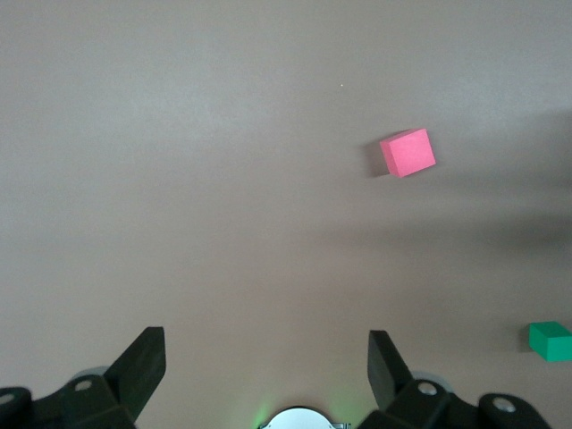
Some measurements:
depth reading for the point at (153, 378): 0.14 m
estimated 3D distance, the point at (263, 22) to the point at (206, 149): 0.23 m
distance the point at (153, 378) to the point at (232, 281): 0.52 m
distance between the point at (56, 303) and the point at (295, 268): 0.48 m
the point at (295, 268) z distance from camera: 0.65 m
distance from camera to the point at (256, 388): 0.71 m
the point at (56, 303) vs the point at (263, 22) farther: the point at (56, 303)
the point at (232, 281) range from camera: 0.66 m
